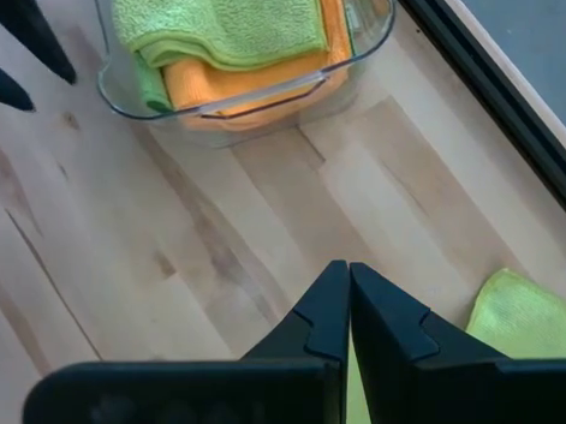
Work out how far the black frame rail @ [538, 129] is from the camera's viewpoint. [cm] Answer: approximately 27 cm
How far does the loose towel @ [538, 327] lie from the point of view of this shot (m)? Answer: approximately 0.27 m
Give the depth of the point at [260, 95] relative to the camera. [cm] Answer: approximately 25 cm
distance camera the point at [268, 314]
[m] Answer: approximately 0.30 m
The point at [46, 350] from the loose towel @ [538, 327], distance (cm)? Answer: approximately 37 cm
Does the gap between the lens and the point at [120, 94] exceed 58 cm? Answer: no
